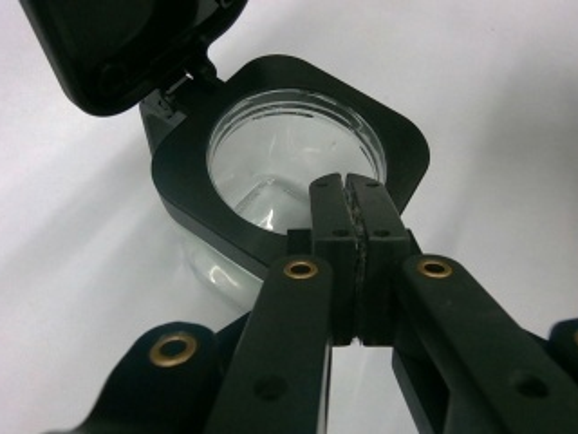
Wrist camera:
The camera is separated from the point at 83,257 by 19.0 cm.
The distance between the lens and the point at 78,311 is 17.8 cm.
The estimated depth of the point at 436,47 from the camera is 29.0 cm.
